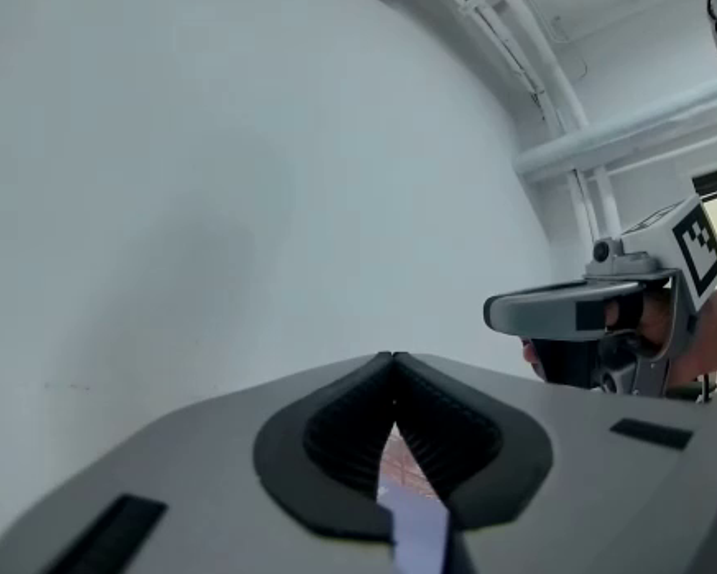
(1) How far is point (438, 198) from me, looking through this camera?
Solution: 80.2 cm
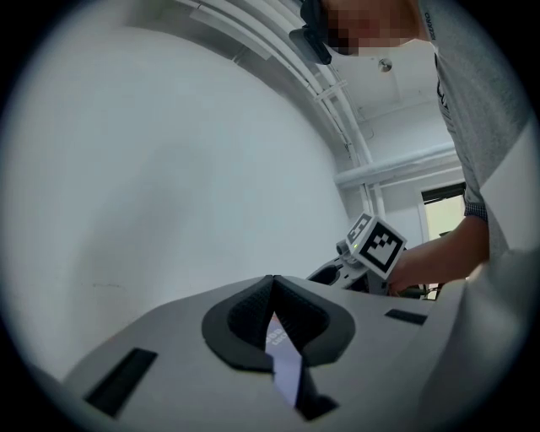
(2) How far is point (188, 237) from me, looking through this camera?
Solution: 38.3 cm
